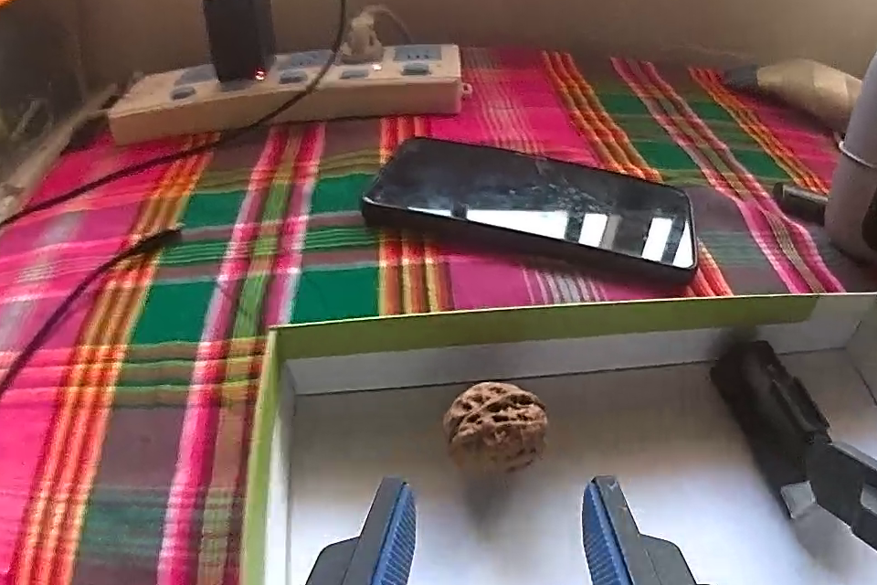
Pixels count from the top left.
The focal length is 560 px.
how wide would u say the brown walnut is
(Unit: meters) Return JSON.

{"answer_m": 0.030}

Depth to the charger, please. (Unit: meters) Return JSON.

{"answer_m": 0.301}

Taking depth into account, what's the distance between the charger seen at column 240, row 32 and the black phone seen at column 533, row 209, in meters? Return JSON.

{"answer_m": 0.238}

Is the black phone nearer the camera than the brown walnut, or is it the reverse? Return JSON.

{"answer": "brown walnut"}

